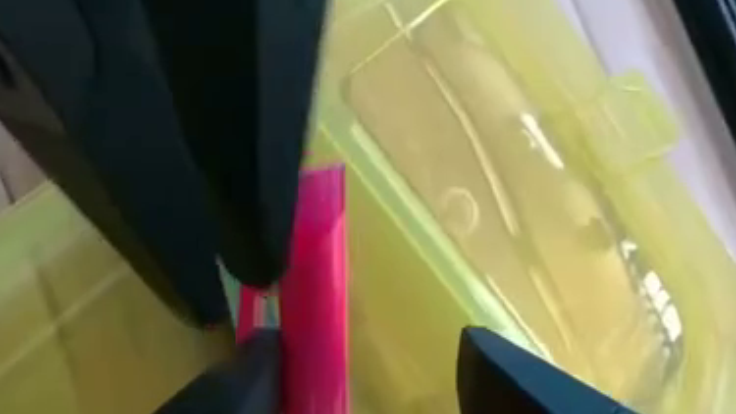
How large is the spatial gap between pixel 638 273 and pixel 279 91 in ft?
0.810

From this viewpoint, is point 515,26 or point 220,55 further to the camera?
point 515,26

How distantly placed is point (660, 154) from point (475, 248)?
14.3 cm

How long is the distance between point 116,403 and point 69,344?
0.018 metres

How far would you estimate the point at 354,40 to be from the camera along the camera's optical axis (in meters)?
0.229

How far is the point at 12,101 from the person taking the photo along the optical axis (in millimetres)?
66

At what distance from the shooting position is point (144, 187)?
70 mm

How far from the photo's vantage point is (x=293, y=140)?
0.271 feet

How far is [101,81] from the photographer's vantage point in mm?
62

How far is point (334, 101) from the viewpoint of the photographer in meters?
0.215

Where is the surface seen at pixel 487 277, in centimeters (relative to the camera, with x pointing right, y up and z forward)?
(4.2, -2.6, 23.2)

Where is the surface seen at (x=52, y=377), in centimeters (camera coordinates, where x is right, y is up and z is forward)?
(-7.4, -4.0, 14.0)

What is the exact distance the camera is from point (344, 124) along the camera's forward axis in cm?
21.4

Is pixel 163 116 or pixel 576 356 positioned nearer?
pixel 163 116

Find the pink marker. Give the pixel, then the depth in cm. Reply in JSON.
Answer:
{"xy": [313, 350], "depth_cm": 9.9}

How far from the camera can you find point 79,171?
69mm

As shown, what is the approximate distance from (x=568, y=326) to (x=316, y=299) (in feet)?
0.576

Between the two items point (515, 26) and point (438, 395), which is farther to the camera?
point (515, 26)
